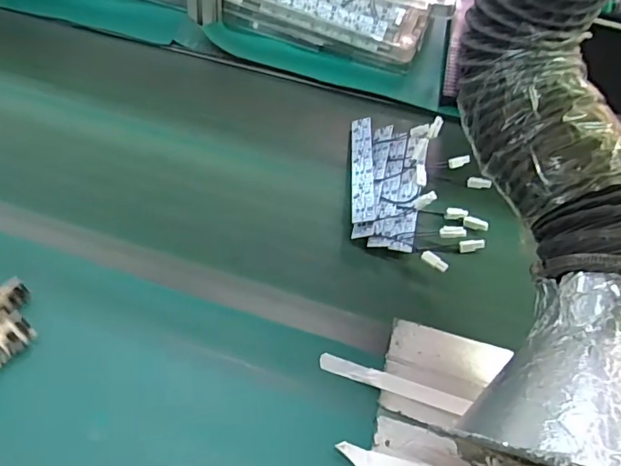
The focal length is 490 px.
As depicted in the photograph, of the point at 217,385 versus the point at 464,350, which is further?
the point at 464,350

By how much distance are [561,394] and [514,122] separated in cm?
18.8

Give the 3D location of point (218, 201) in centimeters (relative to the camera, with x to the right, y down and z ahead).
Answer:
(-10.2, -3.5, 52.7)

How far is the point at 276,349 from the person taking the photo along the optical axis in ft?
1.376

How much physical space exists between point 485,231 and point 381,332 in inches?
7.46

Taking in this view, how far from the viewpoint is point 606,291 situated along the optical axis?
0.302 metres

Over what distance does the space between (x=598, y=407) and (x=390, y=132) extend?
0.443 meters

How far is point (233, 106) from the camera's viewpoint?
666 mm

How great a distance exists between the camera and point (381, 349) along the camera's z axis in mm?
442

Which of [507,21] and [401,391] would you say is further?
[401,391]

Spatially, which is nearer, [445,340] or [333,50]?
[445,340]

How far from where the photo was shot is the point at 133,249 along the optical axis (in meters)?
0.470

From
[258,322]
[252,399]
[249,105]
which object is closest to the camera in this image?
[252,399]

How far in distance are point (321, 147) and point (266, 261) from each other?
203mm

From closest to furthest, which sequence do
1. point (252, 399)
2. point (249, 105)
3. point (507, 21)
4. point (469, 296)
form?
point (507, 21), point (252, 399), point (469, 296), point (249, 105)

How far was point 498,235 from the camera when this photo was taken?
542mm

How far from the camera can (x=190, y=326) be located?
0.424 m

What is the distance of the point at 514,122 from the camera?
0.359 m

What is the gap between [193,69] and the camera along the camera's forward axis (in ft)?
2.294

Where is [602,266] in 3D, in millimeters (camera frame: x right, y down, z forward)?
(174, 20, 306)

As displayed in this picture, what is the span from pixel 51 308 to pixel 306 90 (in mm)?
448

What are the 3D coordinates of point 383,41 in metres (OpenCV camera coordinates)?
(0.107, -0.287, 0.745)

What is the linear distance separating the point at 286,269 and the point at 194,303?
0.101 m
